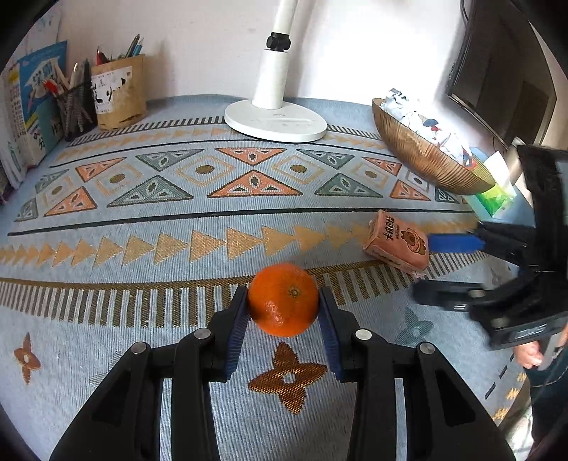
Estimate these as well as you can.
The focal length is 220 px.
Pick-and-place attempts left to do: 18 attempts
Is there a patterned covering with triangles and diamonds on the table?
Yes, the table surface is patterned with triangles and diamonds.
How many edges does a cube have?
A cube has 12 edges.
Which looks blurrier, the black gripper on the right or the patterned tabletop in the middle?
The black gripper on the right
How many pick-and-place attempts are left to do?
There are 18 attempts left to do.
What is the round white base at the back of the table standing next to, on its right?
A golden bowl
Does a 2 centimeters opening suffice to grasp the orange tangerine located at [284, 300] across its width? (yes/no)
no
